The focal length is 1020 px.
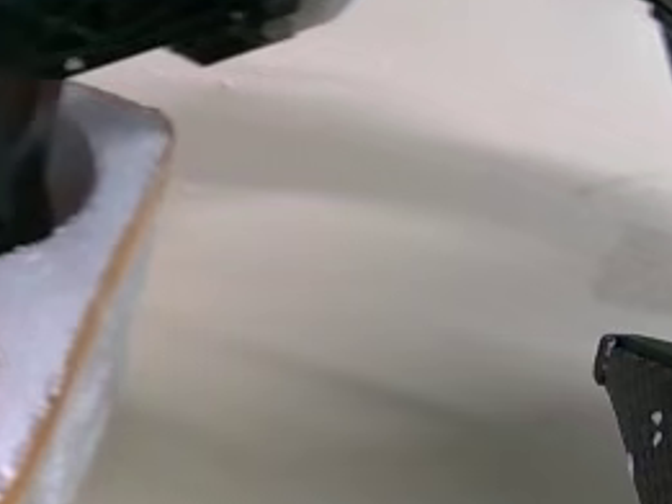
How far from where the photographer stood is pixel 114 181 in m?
0.250

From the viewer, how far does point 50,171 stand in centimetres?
25.3

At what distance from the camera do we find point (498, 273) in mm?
399

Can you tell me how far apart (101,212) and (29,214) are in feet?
0.058

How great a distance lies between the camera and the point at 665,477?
98 millimetres

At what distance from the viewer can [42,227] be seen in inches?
9.49

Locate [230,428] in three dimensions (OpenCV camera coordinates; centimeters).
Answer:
(-3.3, 5.4, 31.1)

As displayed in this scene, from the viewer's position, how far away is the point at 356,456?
0.314 metres

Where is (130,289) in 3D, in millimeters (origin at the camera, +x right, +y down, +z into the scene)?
(-52, 9, 251)

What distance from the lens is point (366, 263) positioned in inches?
15.16

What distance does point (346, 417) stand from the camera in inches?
12.80

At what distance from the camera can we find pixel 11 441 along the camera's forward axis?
192mm

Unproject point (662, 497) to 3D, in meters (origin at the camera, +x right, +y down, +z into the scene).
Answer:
(0.029, 0.023, 0.098)

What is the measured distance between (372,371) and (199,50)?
0.148 metres
